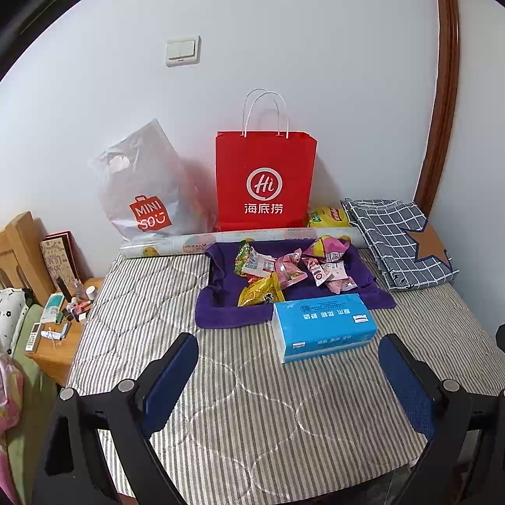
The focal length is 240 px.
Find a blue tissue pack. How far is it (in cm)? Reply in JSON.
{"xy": [315, 326], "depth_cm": 34.8}
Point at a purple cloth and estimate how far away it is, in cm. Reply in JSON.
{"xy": [215, 307], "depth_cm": 38.3}
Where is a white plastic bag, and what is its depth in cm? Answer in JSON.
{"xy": [148, 199], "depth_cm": 45.4}
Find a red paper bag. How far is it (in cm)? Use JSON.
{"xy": [263, 169], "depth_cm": 51.0}
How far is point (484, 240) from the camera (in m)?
0.52
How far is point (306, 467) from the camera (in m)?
0.23
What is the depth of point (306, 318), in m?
0.36
